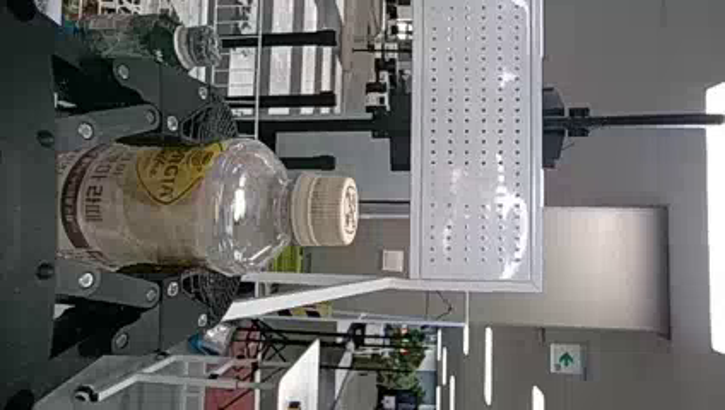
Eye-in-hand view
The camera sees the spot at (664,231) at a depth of 2.03 metres.
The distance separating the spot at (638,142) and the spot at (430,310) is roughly 1.69 metres.
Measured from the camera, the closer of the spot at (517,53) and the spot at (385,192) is the spot at (517,53).
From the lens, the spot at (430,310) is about 2.14 metres away.
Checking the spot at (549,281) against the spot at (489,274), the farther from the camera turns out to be the spot at (549,281).
